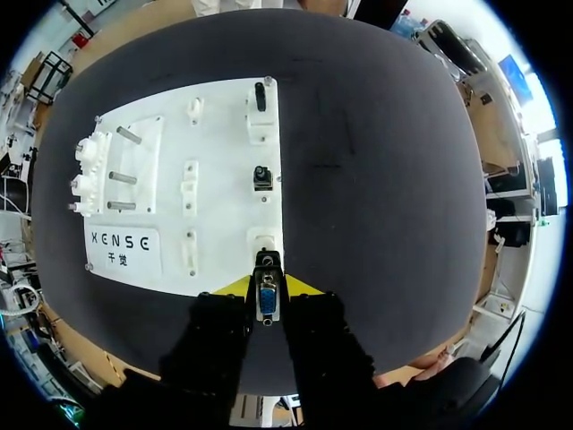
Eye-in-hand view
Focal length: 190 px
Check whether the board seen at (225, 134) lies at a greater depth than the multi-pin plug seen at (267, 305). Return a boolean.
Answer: True
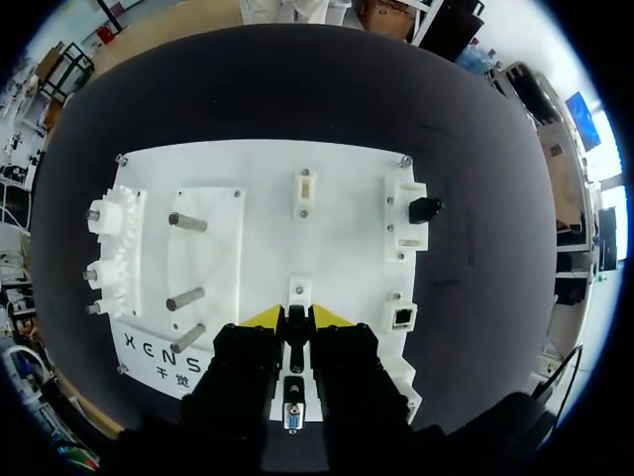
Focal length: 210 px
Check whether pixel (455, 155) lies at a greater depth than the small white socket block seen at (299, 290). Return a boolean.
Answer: True
